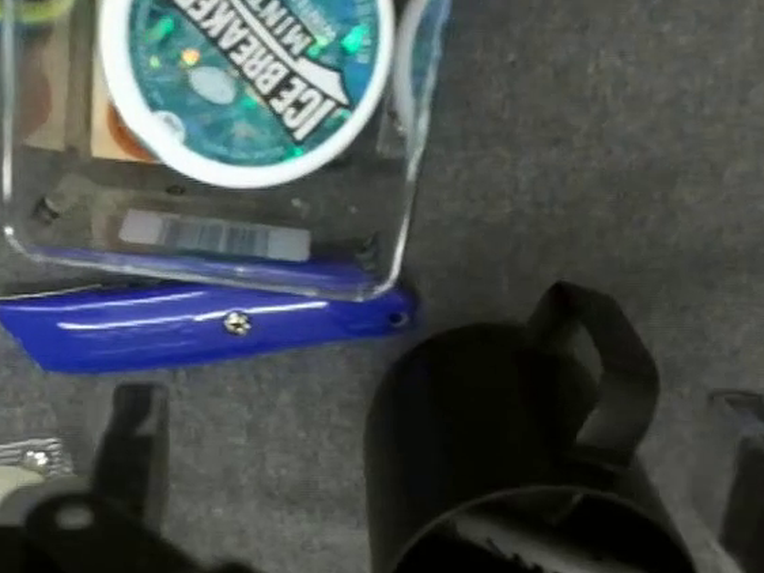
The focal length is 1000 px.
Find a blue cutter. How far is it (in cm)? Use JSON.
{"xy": [203, 327], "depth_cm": 33.4}
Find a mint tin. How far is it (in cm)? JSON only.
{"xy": [244, 31], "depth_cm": 25.8}
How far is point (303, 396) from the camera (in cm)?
36.1
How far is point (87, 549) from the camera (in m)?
0.109
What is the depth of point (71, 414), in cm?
37.0
